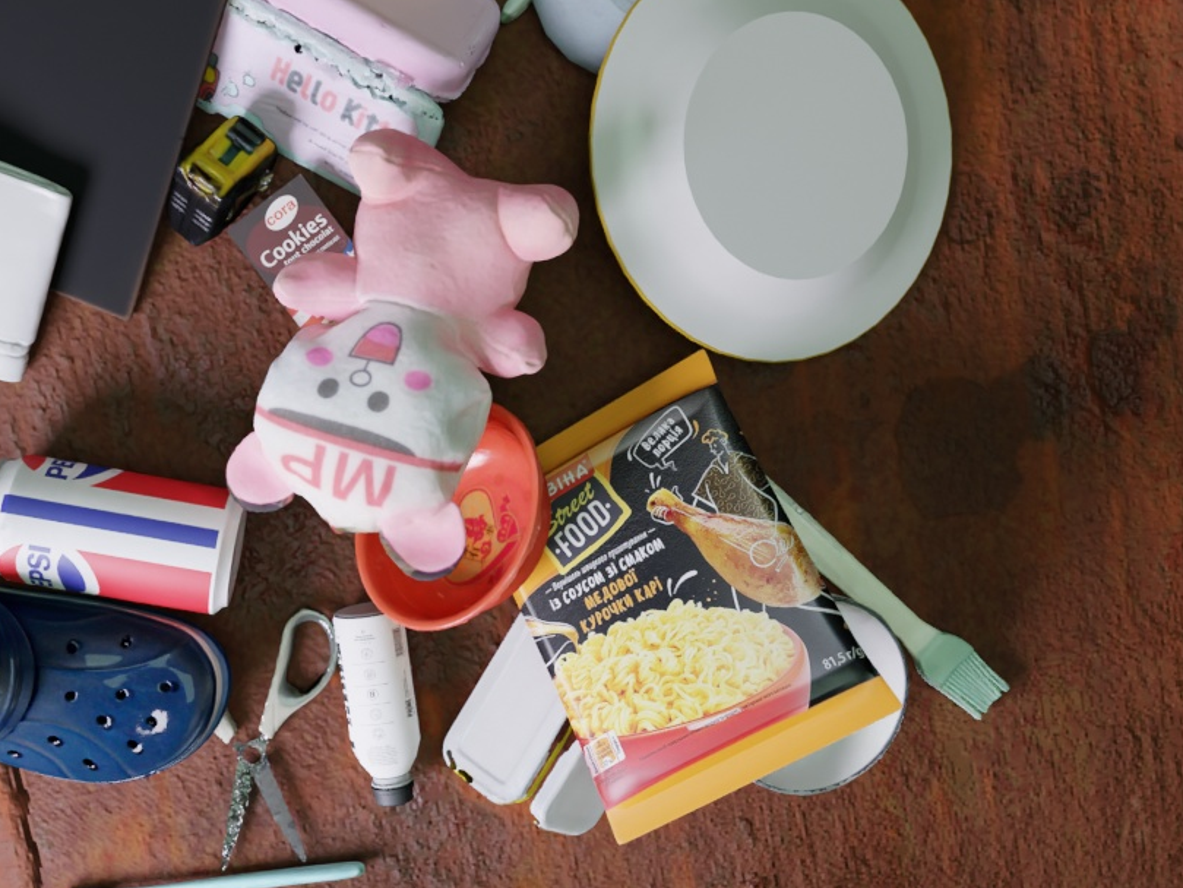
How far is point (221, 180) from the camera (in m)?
0.703
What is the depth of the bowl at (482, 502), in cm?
73.9
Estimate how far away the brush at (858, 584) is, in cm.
80.0
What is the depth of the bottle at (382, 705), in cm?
77.3
